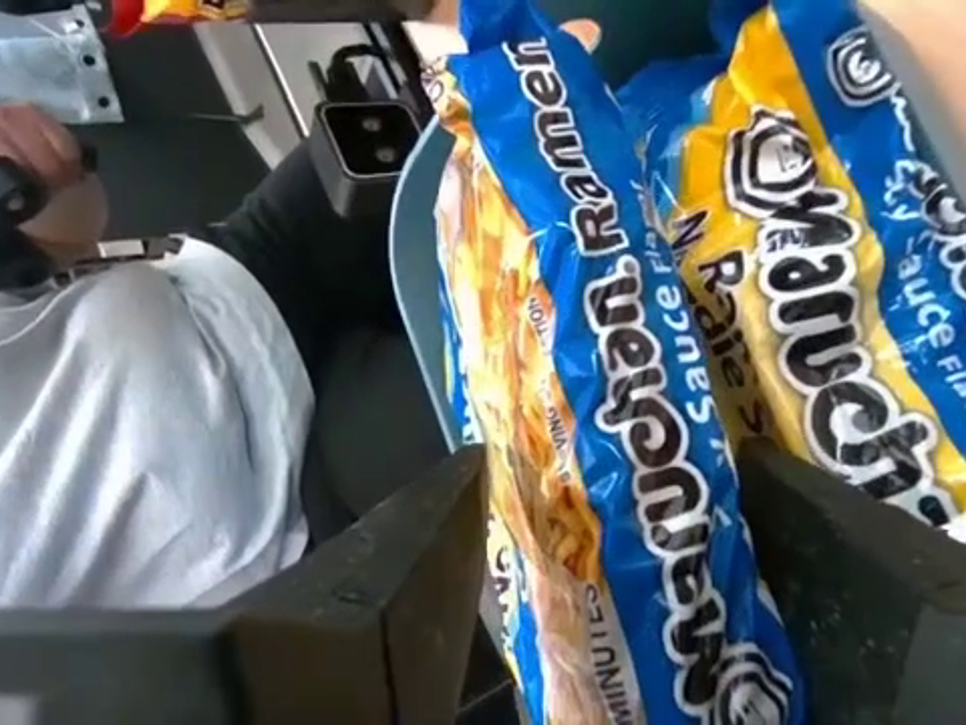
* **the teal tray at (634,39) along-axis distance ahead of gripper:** 7.0 cm.
